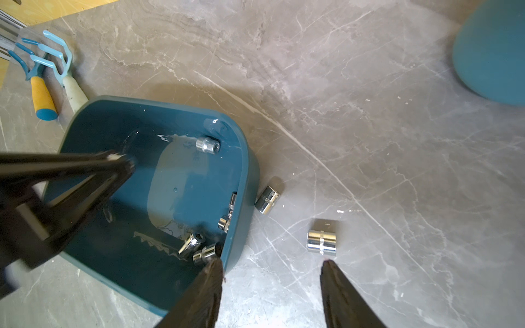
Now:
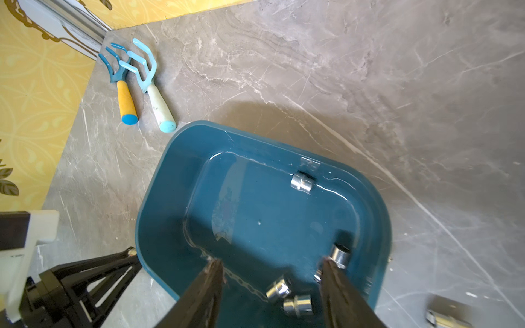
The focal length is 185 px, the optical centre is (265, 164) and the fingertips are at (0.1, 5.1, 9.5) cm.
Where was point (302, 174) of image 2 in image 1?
[206, 137]
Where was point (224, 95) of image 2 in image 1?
[141, 78]
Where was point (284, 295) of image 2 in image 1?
[194, 248]
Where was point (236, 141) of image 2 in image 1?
[145, 115]
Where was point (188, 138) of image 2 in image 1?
[94, 118]
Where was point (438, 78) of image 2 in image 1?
[314, 40]
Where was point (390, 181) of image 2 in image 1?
[281, 132]
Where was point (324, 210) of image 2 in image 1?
[228, 166]
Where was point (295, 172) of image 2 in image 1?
[200, 136]
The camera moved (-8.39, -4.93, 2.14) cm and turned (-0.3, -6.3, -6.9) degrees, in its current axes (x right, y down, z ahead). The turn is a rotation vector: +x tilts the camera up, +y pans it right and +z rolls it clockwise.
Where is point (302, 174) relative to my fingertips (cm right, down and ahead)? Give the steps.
In image 1: (206, 137)
Lens distortion: small
Without the rotation = (206, 137) rotated by (0.3, 6.3, 6.9) degrees = (231, 131)
Parallax in x = 231 - 302 = -71 px
Pixels from centre = 231 - 265 = -34 px
Depth = (focal length · move right - pixels from centre · move ahead) / parallax = (185 · (-8.39) - (-34) · 2.14) / (-71) = (-1552.15 - (-72.76)) / (-71) = -1479.39 / (-71) = 20.8 cm
Right of the camera = (x - centre x) · depth / focal length = (302 - 265) · 20.8 / 185 = 4.2 cm
Down from the camera = (y - centre y) · depth / focal length = (174 - 164) · 20.8 / 185 = 1.1 cm
Offset = (right, down, depth) - fingertips = (4.2, 1.1, 20.8) - (0.1, 5.1, 9.5) = (4.1, -4.0, 11.3) cm
Between the fingers? no
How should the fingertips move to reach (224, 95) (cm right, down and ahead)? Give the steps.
In image 1: (141, 78)
Lens distortion: small
Without the rotation = (141, 78) rotated by (0.3, 6.3, 6.9) degrees = (179, 70)
Parallax in x = 179 - 224 = -45 px
Pixels from centre = 179 - 265 = -86 px
Depth = (focal length · move right - pixels from centre · move ahead) / parallax = (185 · (-8.39) - (-86) · 2.14) / (-45) = (-1552.15 - (-184.04)) / (-45) = -1368.11 / (-45) = 30.4 cm
Right of the camera ≈ -6.8 cm
Down from the camera ≈ -10.6 cm
Offset = (right, down, depth) - fingertips = (-6.8, -10.6, 30.4) - (0.1, 5.1, 9.5) = (-6.9, -15.7, 20.9) cm
Between the fingers? no
